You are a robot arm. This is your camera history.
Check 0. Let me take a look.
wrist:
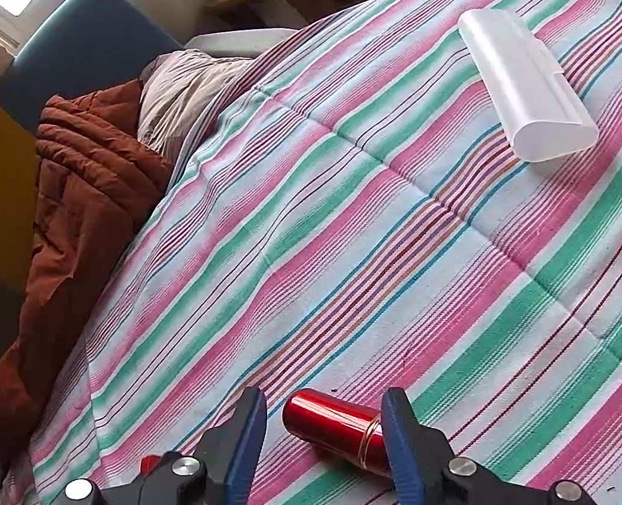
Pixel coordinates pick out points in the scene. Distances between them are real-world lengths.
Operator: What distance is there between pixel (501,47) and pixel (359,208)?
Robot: I'd say 149 millimetres.
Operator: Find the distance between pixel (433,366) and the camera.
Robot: 155 millimetres, roughly.
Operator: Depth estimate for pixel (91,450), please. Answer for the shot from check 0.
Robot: Somewhere near 264 millimetres.
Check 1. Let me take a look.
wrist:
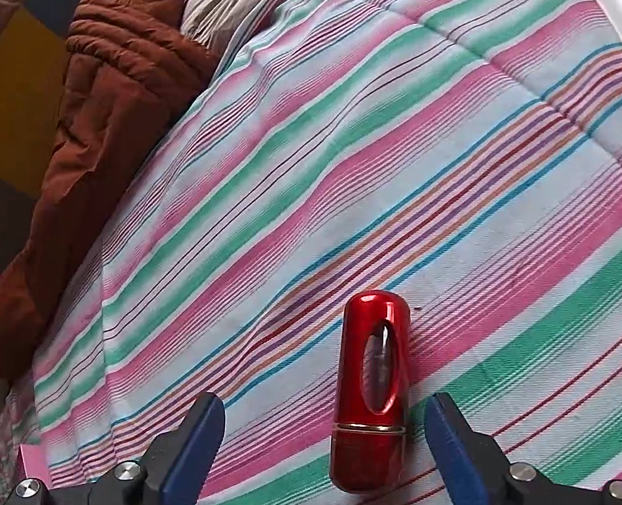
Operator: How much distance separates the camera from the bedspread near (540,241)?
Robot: 120 millimetres, roughly.
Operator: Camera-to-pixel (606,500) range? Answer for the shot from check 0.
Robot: Its depth is about 81 millimetres.
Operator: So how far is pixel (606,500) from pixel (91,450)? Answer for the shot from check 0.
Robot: Around 385 millimetres.
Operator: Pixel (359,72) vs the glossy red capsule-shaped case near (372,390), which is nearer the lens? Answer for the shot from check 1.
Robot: Going with the glossy red capsule-shaped case near (372,390).
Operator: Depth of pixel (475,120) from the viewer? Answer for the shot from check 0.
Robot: The depth is 205 millimetres.
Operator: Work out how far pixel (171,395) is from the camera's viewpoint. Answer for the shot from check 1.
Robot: It's 198 millimetres away.
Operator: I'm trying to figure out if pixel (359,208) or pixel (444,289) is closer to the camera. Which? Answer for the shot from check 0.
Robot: Should be pixel (444,289).
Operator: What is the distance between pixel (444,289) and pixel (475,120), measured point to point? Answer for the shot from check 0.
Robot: 116 millimetres or so.
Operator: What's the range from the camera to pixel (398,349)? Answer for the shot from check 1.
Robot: It's roughly 117 millimetres from the lens.
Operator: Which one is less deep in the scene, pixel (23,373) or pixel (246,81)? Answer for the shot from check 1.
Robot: I'd say pixel (246,81).
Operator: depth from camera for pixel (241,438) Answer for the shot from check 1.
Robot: Roughly 160 millimetres from the viewpoint.
